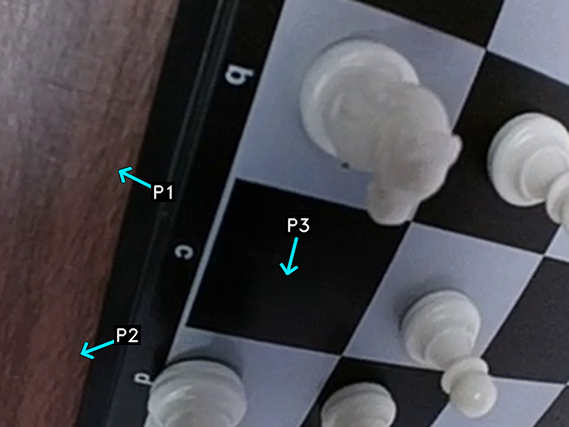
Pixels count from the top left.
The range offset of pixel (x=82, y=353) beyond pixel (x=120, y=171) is 2.1 cm.
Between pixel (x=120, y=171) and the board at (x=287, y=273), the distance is 3.6 cm.
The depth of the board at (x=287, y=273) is 10.2 cm.
